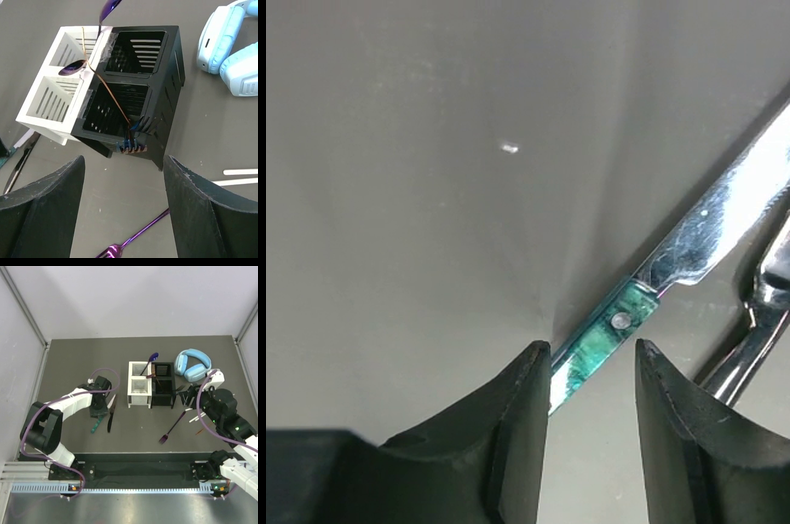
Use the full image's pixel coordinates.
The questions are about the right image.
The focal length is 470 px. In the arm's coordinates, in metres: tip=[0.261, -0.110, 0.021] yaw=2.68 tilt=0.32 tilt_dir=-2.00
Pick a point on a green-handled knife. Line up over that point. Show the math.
Green-handled knife: at (605, 339)
Spot straight below the gripper: (591, 343)
Error right in the image ≈ 0.004 m
Error up in the image ≈ 0.002 m
Image right, in the arm's axes = (cos(yaw), sin(yaw)) = (cos(2.68), sin(2.68)) = (-0.895, 0.445)
Image up, in the arm's axes = (-sin(yaw), cos(yaw)) = (-0.445, -0.895)
Move = error right × image right + error up × image up = 0.004 × (-0.895, 0.445) + 0.002 × (-0.445, -0.895) = (-0.004, 0.000) m
Target = tip + move = (0.261, -0.110) + (-0.004, 0.000) = (0.257, -0.110) m
Distance to move = √((-0.004)² + 0.000²) = 0.004 m
Lined up before the move (within 0.02 m)? 0.004 < 0.02, so yes
